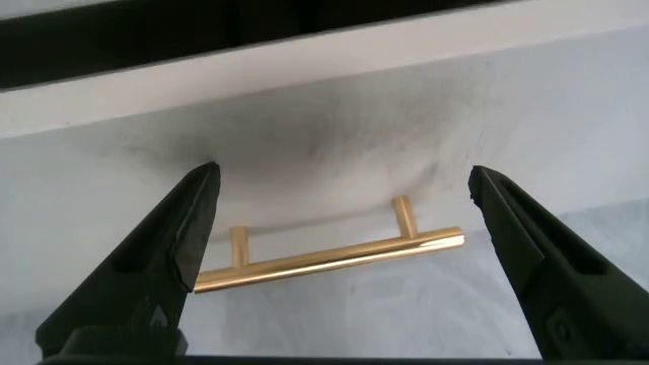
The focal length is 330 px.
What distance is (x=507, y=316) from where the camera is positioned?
540 mm

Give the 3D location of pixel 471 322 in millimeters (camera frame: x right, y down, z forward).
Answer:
(241, 230, 535)

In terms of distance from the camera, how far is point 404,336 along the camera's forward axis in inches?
20.86

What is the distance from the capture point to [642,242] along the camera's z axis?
1.797 ft

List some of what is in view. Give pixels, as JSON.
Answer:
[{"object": "handle", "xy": [325, 258]}]

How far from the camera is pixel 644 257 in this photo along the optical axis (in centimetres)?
54.1

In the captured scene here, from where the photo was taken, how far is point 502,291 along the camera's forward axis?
0.541 m

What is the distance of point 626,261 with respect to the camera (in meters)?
0.534

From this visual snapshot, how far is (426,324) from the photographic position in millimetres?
533

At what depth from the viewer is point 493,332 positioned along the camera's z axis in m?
0.529

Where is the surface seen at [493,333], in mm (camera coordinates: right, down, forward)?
(275, 244, 528)
